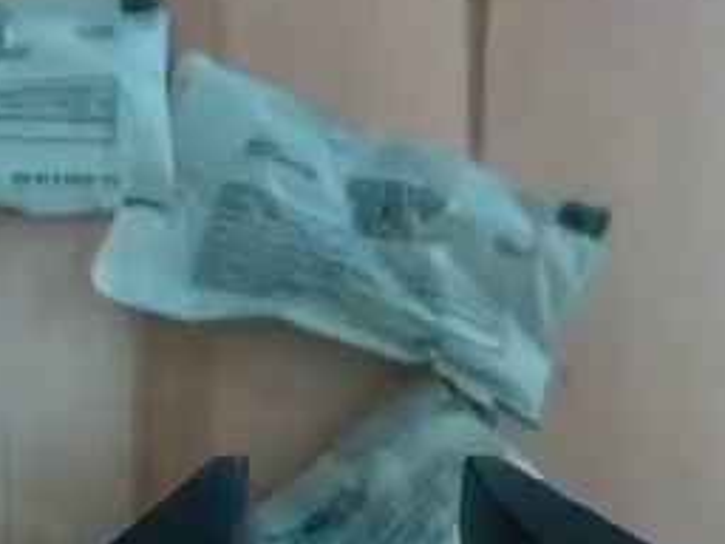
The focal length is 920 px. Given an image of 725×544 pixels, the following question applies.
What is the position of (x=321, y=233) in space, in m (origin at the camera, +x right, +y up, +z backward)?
(-0.005, 0.005, -0.118)

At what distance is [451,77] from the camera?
127 millimetres

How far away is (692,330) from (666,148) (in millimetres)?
25

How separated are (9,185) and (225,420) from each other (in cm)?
3.9

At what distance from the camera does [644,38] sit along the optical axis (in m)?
0.13

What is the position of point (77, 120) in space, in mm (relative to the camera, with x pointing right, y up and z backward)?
(-35, 18, -111)

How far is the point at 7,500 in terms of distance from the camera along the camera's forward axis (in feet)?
0.36

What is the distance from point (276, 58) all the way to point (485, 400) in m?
0.05

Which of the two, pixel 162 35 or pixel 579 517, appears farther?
pixel 162 35

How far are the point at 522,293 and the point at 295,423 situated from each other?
33mm

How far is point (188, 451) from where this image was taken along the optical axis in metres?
0.11

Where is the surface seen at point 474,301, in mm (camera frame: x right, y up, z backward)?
(14, -4, -118)

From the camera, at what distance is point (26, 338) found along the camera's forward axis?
0.11 meters

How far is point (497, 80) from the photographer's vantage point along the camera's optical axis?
0.13 m

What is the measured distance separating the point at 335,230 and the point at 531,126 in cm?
3.1

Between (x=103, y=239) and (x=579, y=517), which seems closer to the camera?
(x=579, y=517)

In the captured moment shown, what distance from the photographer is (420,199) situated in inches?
4.76

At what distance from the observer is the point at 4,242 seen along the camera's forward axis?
114 millimetres

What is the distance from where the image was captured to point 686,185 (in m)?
0.13

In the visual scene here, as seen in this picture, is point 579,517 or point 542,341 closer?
point 579,517

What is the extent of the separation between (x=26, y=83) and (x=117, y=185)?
16mm
